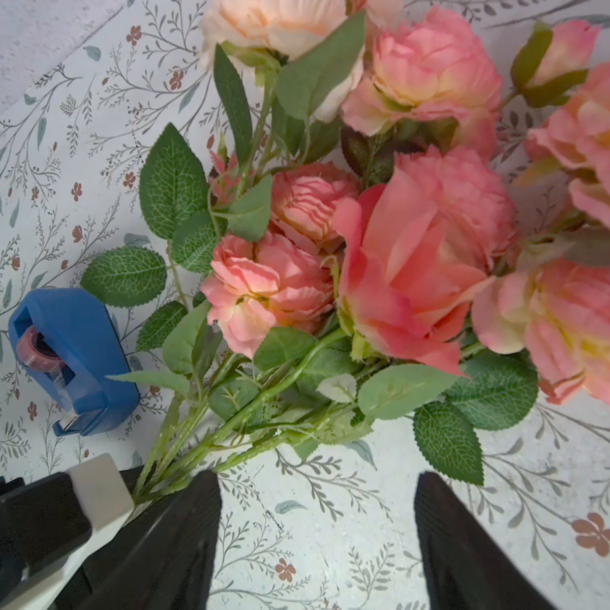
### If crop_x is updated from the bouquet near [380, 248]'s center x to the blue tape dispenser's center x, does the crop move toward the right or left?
Left

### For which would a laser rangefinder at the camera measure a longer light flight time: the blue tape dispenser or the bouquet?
The blue tape dispenser

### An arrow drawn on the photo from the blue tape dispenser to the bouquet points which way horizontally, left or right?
Right

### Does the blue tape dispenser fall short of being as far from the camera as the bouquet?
No

